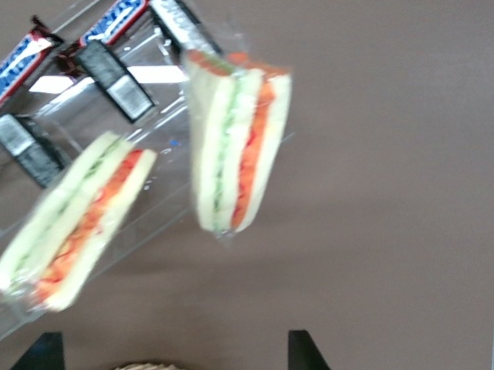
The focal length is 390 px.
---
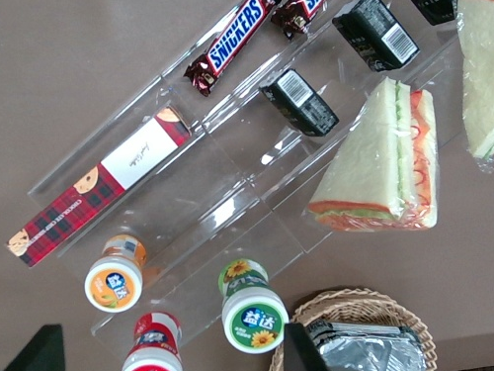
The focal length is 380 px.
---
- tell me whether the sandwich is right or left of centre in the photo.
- right
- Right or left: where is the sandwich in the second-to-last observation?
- left
